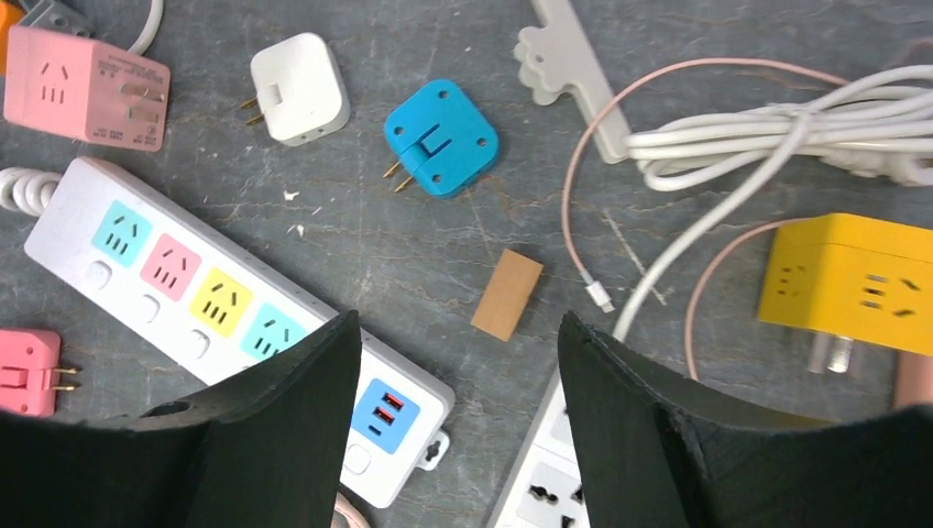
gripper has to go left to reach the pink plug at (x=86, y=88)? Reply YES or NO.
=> YES.
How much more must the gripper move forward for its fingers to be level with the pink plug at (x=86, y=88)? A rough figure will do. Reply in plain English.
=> 175 millimeters ahead.
